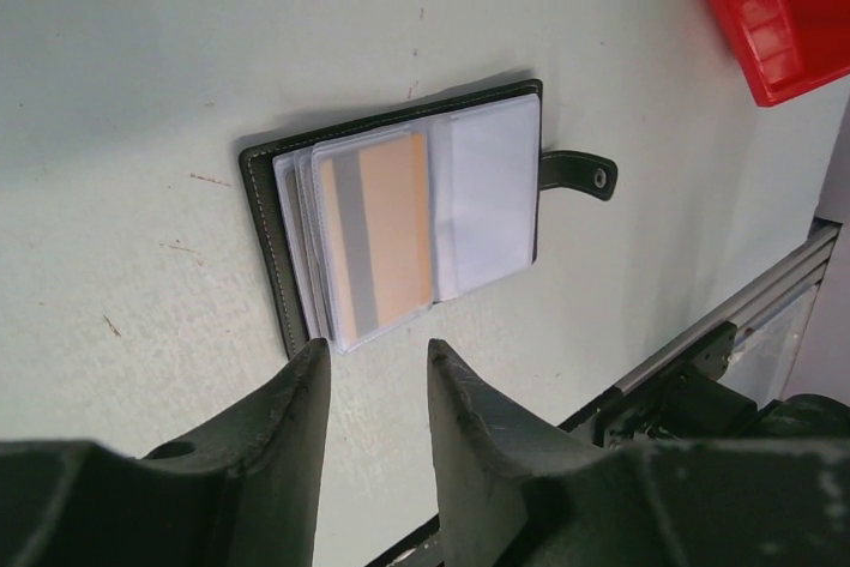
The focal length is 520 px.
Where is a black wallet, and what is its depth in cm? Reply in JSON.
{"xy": [392, 194], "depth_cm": 22.6}
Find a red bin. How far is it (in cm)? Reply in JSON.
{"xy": [801, 41], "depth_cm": 32.3}
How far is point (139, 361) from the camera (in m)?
0.207
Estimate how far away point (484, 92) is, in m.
0.242
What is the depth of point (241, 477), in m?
0.055
